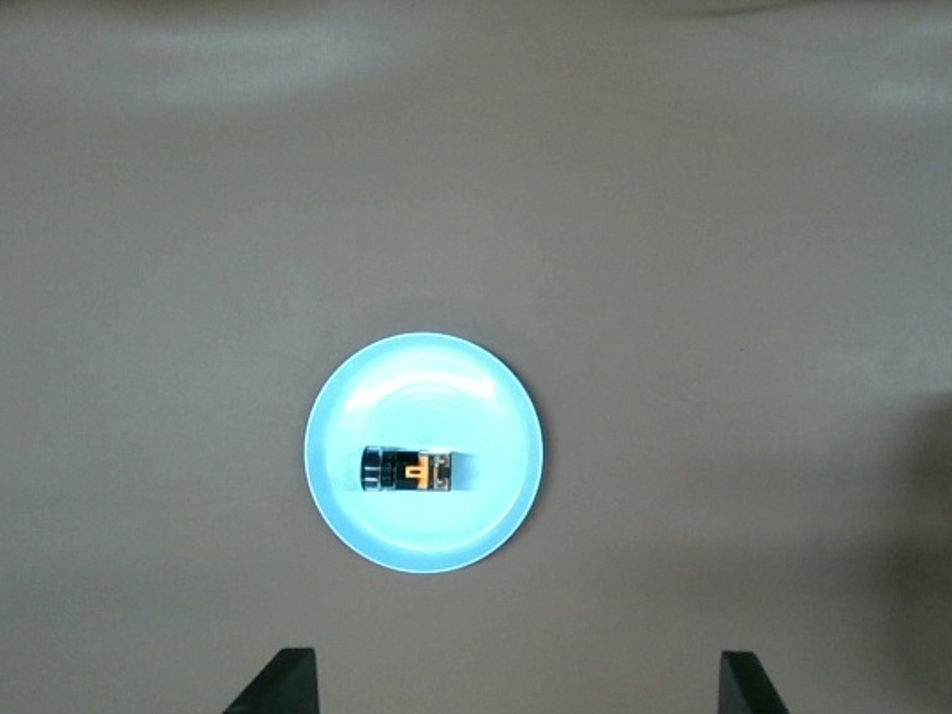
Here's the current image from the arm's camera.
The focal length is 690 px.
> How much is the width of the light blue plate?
about 18.6 cm
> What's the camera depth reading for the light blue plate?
about 53.9 cm
